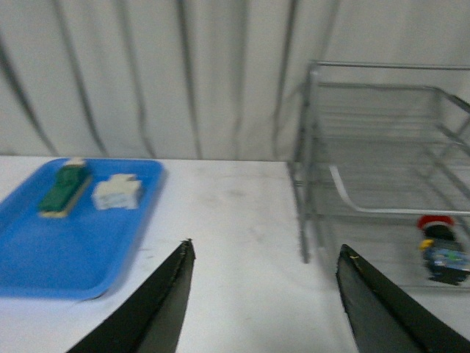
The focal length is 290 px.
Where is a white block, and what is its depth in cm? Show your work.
Location: (116, 193)
Endpoints: (93, 192), (139, 191)
Span in pixels = sqrt((139 - 93)^2 + (192 - 191)^2) = 46 px
True span: about 8.6 cm
Distance from the camera = focal length * true span / span in pixels = 290 * 8.6 / 46 = 54.2 cm
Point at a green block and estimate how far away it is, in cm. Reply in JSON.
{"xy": [64, 190], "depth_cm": 56.3}
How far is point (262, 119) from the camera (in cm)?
59.8
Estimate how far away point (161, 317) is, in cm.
6.9
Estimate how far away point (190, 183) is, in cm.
61.8
